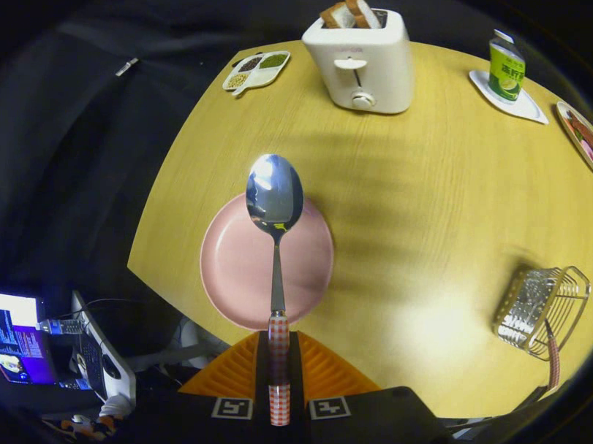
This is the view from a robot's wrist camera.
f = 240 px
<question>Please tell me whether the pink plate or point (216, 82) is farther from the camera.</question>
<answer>point (216, 82)</answer>
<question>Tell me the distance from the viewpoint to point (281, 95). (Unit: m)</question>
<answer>about 0.400m</answer>
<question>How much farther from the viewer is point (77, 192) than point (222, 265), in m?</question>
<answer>about 0.221m</answer>
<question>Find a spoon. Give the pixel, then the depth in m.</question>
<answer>(276, 212), 0.134m</answer>
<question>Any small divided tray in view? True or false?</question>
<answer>true</answer>
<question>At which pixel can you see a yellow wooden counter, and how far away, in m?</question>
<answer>(429, 212), 0.252m</answer>
